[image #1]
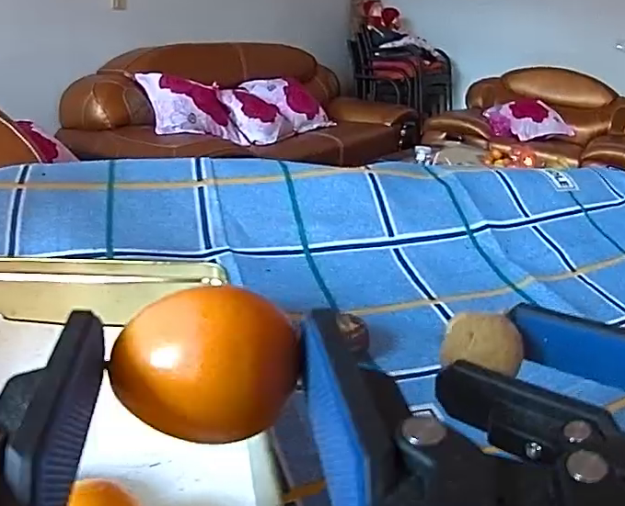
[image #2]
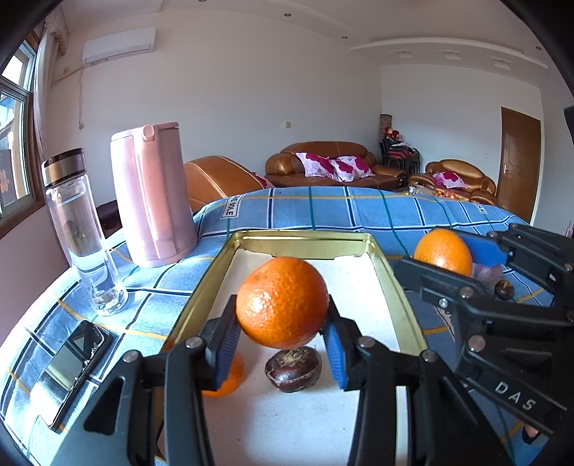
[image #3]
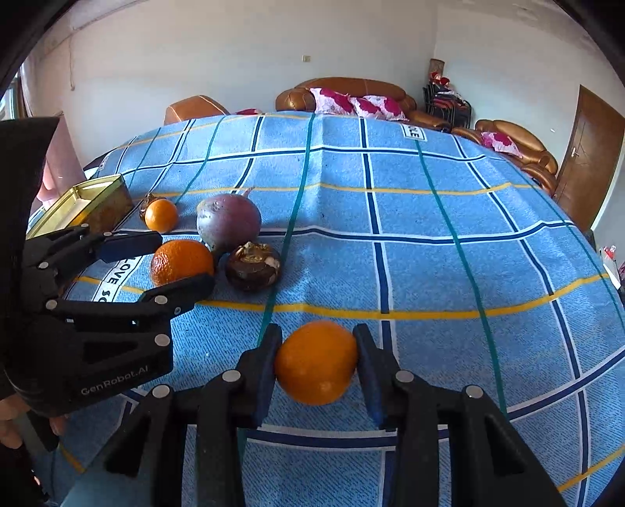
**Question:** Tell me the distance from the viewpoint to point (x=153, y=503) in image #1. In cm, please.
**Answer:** Looks like 21.3 cm.

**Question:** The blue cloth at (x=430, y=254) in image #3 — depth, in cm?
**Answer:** It's 18.8 cm away.

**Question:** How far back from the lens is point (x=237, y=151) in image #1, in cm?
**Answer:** Around 243.1 cm.

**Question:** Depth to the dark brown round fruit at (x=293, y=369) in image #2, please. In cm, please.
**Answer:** About 13.7 cm from the camera.

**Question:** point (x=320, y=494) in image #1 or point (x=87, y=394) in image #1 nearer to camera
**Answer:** That would be point (x=87, y=394) in image #1.

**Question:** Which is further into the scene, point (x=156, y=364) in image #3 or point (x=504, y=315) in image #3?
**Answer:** Point (x=504, y=315) in image #3 is the farther one.

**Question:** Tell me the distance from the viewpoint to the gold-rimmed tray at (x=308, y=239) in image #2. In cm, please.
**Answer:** 30.7 cm, roughly.

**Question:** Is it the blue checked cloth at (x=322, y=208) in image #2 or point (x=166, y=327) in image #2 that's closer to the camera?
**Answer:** point (x=166, y=327) in image #2

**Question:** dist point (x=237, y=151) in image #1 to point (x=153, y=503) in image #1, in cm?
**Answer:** 230.1 cm or so.

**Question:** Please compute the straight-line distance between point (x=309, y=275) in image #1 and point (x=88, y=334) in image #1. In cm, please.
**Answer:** Straight line: 33.0 cm.

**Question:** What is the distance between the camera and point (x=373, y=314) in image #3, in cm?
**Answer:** Its depth is about 15.1 cm.

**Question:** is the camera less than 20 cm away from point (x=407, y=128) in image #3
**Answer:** no

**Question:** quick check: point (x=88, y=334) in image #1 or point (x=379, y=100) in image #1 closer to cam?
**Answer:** Point (x=88, y=334) in image #1 is closest.

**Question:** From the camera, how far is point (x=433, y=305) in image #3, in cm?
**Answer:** 15.4 cm or so.

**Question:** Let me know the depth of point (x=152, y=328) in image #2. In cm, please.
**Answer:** About 20.6 cm.

